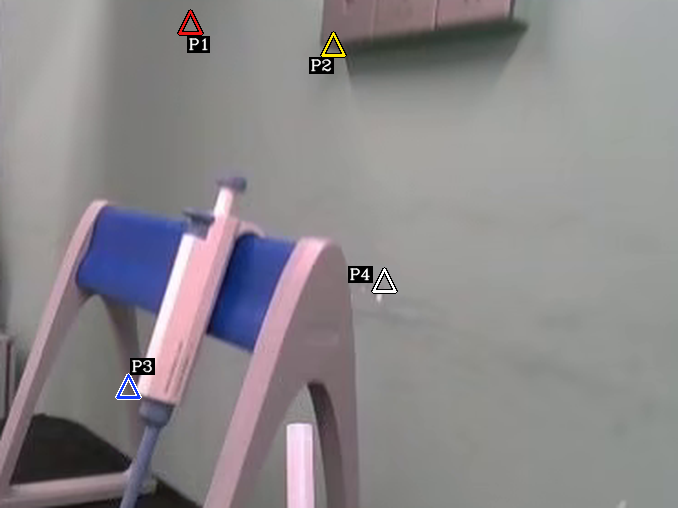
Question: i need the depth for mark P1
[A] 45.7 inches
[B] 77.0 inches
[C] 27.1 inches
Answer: [A]

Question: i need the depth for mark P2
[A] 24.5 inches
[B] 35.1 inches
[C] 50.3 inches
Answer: [B]

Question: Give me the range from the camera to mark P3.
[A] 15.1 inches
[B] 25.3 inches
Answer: [B]

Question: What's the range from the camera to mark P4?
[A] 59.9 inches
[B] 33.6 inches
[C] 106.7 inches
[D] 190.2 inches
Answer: [B]

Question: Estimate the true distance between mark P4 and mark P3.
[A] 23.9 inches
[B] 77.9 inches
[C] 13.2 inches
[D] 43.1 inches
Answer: [C]

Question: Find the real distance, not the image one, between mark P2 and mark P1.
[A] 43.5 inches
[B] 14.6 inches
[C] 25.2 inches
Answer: [B]

